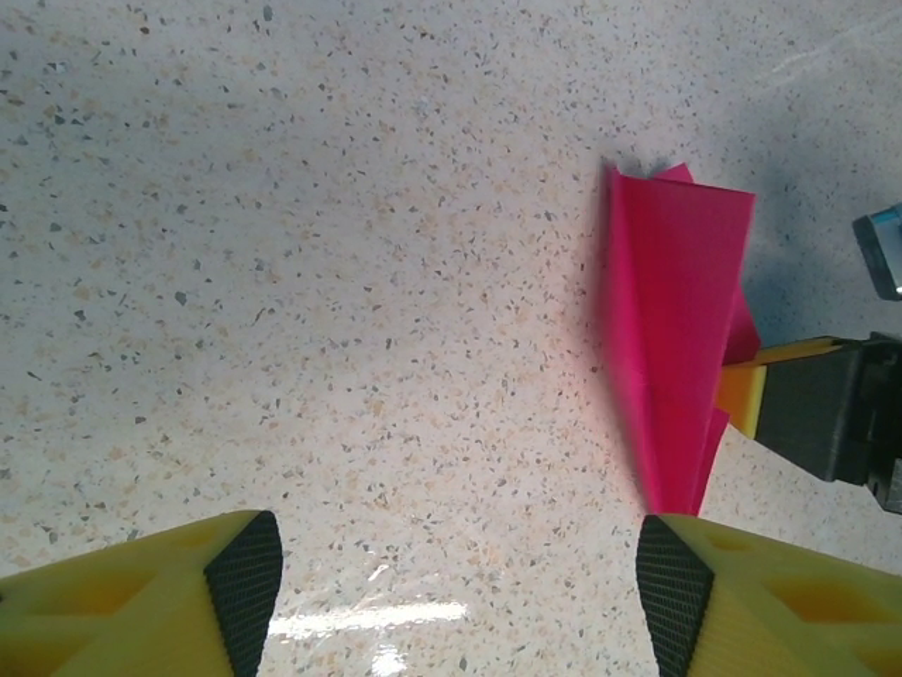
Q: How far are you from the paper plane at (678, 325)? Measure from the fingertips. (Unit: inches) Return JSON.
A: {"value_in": 7.7}
